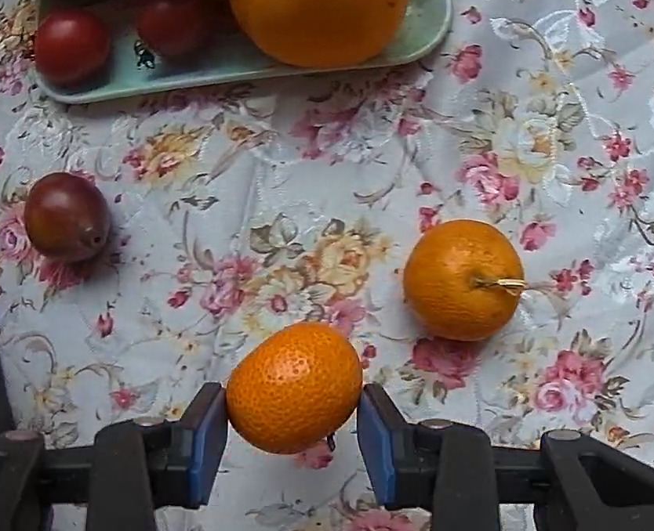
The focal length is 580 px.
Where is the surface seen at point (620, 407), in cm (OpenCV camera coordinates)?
(11.7, 5.7, 20.7)

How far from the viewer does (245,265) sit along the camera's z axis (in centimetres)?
22.2

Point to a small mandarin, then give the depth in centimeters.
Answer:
(294, 388), 12.4 centimeters

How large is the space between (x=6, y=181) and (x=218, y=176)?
102mm

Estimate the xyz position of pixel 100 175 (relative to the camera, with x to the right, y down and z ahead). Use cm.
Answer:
(-9.5, -3.8, 23.1)

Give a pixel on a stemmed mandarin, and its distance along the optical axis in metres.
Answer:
(463,283), 0.185 metres

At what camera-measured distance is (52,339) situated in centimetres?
22.5

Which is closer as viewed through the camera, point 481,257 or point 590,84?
point 481,257

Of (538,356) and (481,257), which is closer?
(481,257)

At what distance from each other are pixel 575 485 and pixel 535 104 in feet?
0.60

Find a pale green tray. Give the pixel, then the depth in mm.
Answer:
[431,32], 217 mm

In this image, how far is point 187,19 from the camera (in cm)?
20.9

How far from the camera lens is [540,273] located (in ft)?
0.70

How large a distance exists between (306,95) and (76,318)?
132 millimetres

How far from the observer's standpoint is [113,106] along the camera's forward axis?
0.23m

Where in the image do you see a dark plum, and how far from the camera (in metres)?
(67, 216), 0.201 metres

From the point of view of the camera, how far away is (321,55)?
0.645ft

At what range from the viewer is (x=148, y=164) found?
0.23 metres

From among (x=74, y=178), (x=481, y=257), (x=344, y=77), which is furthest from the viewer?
(x=344, y=77)

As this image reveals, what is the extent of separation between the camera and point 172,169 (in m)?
0.23

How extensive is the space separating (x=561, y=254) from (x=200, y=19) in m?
0.17
